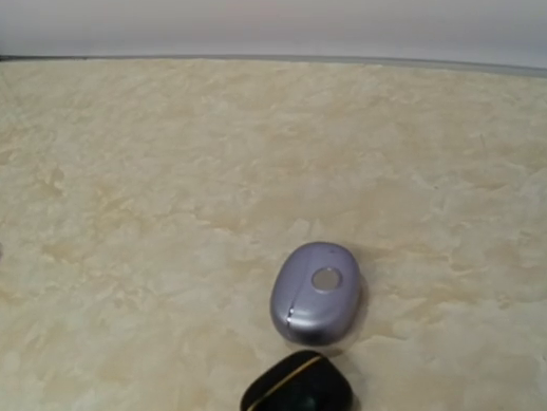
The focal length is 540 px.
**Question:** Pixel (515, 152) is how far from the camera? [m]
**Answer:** 0.357 metres.

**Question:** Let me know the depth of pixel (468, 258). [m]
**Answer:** 0.306 metres.

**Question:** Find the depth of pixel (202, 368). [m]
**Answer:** 0.302 metres.

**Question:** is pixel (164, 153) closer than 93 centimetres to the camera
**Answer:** Yes.

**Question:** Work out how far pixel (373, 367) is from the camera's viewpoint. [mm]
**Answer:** 274 millimetres.

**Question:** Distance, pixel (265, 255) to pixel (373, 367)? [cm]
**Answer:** 11.0 centimetres.

